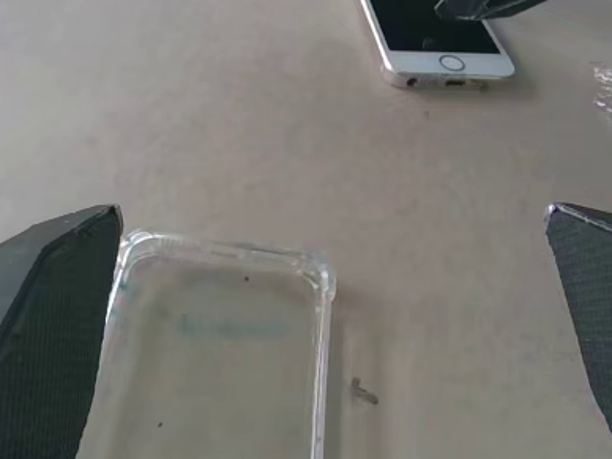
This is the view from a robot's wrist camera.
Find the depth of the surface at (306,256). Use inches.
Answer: 7.3 inches, roughly.
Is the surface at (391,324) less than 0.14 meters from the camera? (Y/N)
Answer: N.
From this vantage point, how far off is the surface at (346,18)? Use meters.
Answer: Its depth is about 0.277 meters.
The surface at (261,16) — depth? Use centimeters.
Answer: I'd say 27.0 centimeters.
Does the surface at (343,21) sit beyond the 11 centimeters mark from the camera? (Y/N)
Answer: Y.
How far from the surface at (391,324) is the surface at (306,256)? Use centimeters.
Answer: Approximately 3.1 centimeters.
